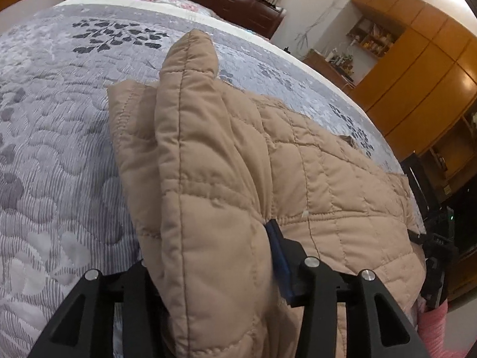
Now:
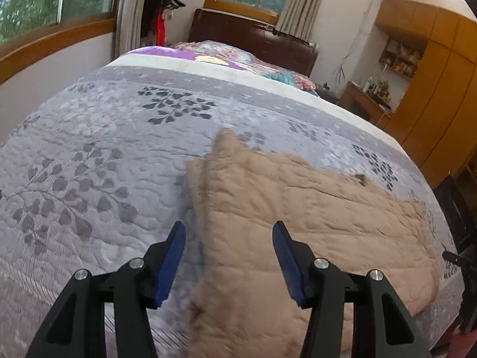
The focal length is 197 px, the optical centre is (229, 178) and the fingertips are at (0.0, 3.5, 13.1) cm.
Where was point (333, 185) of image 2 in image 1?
[334, 143]
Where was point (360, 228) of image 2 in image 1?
[372, 205]
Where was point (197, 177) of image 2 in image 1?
[128, 112]
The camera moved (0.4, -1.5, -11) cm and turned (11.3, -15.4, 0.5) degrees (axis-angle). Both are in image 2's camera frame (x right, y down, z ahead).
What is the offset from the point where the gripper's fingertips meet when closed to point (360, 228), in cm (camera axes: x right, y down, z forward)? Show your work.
In image 1: (372, 205)
Lens distortion: significant, but it mostly cancels in the depth
Corrected for the turn = (372, 205) rotated by (-11.3, 15.4, -0.5) degrees = (490, 260)
Parallax in x = 490 − 360 = 130 px
Pixels from centre = 490 − 229 = 261 px
Depth = (focal length × move right − pixels from centre × move ahead) / parallax = (197 × 0.4 − 261 × (-11)) / 130 = (78.8 − (-2871)) / 130 = 2949.8 / 130 = 22.7 cm
Right of the camera ≈ 18.4 cm
Down from the camera ≈ 7.1 cm
From the fingertips = (right, down, depth) − fingertips = (18.4, 7.1, 22.7) − (0.0, 3.5, 13.1) = (18.4, 3.6, 9.6) cm
Between the fingers? no
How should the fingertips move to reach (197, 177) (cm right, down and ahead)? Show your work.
In image 1: (128, 112)
Lens distortion: too large to triangulate
Depth by eye ≈ 21.4 cm
Right of the camera = (x − centre x) × depth / focal length = (197 − 229) × 21.4 / 197 = -3.5 cm
Down from the camera = (y − centre y) × depth / focal length = (177 − 178) × 21.4 / 197 = -0.1 cm
From the fingertips = (right, down, depth) − fingertips = (-3.5, -0.1, 21.4) − (0.0, 3.5, 13.1) = (-3.5, -3.6, 8.3) cm
Between the fingers? no
